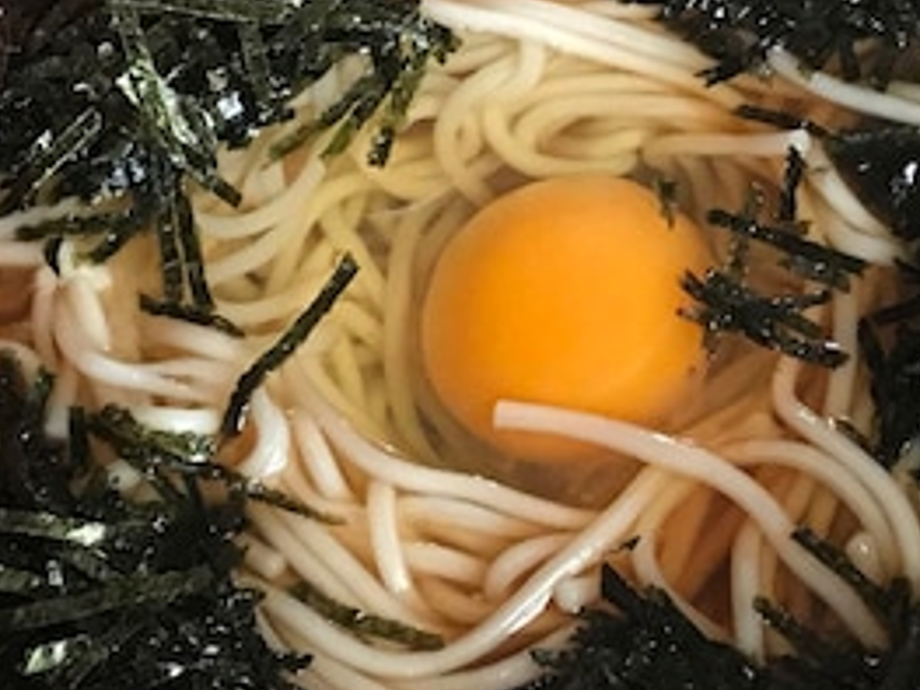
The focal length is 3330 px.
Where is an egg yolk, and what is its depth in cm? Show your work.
Pixel: (564, 309)
Edges: (432, 383), (701, 236)
Span in pixels = sqrt((701 - 432)^2 + (383 - 236)^2) = 307 px
Physical span ≈ 3.5 cm
Depth = focal length * physical span / span in pixels = 3330 * 3.5 / 307 = 38.0 cm
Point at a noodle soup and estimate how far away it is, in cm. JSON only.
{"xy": [522, 323], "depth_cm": 38.0}
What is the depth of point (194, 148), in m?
0.388
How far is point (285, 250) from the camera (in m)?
0.393
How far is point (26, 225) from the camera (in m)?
0.389
